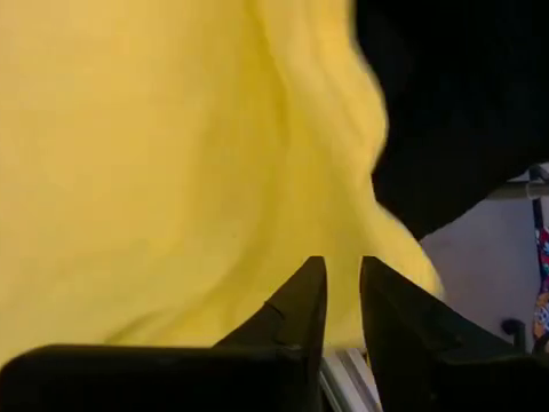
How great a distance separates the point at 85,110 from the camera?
163mm

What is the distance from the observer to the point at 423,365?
0.059m

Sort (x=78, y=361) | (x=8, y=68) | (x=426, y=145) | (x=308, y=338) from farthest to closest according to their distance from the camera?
(x=426, y=145) → (x=8, y=68) → (x=308, y=338) → (x=78, y=361)

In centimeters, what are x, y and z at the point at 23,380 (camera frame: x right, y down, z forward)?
(-2.5, 1.7, 3.8)

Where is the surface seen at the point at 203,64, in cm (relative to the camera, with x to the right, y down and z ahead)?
(-3.5, -7.0, 18.6)

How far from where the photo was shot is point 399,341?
69 millimetres

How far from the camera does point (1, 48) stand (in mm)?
152

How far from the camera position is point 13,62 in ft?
0.502

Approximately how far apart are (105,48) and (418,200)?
1.474 feet

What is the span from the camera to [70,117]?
0.527ft

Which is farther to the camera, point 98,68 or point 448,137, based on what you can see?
point 448,137

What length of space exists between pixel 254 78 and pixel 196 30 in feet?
0.118

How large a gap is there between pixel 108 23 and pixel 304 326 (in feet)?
0.542

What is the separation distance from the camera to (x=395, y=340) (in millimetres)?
71

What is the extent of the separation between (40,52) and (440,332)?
0.178 m

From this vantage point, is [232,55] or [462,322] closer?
[462,322]

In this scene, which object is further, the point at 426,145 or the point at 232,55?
the point at 426,145

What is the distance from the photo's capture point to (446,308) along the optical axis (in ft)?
0.229

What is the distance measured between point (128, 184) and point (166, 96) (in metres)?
0.045

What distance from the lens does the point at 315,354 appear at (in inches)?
2.76

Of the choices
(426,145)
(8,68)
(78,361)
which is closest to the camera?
(78,361)

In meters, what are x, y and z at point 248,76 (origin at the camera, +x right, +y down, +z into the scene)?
(-0.013, -0.068, 0.195)
